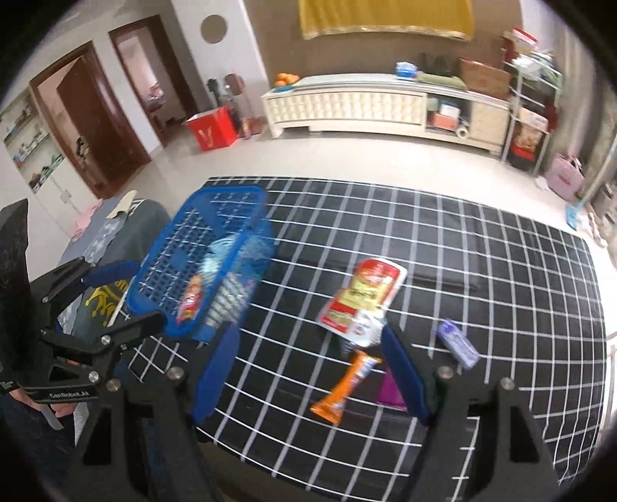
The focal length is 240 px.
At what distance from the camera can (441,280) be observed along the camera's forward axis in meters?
0.347

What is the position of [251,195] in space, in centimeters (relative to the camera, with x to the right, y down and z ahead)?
(-9.7, -11.1, 37.4)

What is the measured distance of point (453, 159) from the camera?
117.9 cm

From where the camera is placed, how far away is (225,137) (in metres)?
1.757

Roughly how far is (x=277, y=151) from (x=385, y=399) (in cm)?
166.2

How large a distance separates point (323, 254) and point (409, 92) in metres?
1.355

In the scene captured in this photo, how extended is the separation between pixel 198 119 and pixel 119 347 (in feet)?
6.996

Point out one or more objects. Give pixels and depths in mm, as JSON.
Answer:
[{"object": "basket", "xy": [181, 247], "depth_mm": 393}, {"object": "lilac packet", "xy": [457, 344], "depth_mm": 267}, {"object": "pouch", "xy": [363, 297], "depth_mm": 330}, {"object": "orange bar", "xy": [347, 382], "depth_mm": 268}]

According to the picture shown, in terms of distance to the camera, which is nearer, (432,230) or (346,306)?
(346,306)

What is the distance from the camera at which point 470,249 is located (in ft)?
1.196

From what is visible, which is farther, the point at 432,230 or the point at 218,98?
the point at 218,98

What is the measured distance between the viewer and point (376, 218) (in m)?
0.447

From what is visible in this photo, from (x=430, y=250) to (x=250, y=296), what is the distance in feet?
1.058

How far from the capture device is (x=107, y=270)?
0.492 feet

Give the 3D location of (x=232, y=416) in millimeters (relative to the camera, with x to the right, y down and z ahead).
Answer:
(-115, 231, 286)

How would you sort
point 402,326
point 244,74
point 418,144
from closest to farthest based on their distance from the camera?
point 402,326 → point 418,144 → point 244,74

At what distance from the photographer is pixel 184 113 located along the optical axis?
2.886 m

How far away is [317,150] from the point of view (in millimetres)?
1458
